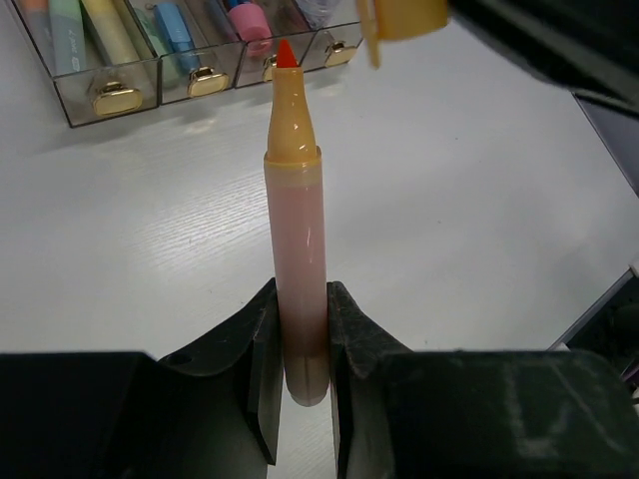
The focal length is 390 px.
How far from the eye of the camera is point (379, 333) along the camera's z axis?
9.0 cm

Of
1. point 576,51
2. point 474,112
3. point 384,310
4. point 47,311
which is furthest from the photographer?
point 474,112

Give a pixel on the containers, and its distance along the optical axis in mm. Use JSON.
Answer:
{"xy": [75, 95], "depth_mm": 294}

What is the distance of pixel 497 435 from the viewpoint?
0.030 metres

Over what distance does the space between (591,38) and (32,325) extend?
343 millimetres

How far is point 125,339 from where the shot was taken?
0.297 m

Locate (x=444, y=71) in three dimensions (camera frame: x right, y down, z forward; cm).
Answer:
(17.0, -24.2, 53.9)

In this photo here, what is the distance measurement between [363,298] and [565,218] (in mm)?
351

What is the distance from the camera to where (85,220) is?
311 mm

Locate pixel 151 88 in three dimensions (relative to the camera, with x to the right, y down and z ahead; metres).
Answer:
(-0.146, -0.134, 0.332)

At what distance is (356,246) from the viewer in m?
0.400

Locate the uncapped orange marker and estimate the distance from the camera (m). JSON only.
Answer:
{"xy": [297, 220], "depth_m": 0.096}

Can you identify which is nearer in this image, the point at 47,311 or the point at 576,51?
the point at 576,51

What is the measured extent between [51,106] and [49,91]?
15mm

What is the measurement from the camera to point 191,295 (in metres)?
0.325

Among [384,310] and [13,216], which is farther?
[384,310]

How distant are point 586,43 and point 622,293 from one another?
1.980 feet

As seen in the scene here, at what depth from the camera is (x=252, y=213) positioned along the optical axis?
368 millimetres

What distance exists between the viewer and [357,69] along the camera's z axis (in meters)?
0.477
